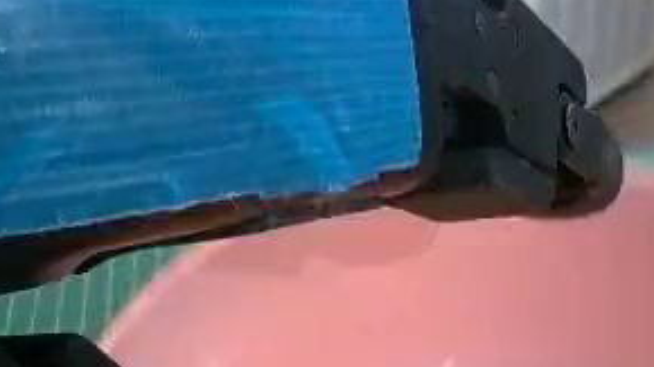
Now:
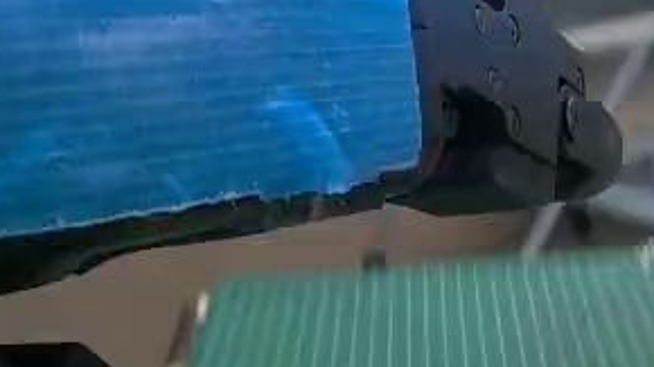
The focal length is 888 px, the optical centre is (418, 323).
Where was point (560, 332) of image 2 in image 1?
hidden
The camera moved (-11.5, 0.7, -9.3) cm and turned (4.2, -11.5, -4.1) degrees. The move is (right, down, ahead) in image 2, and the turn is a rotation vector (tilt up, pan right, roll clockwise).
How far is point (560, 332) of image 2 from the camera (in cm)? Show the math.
Match in image 1: hidden, so can't triangulate
Estimated depth ≈ 47.5 cm
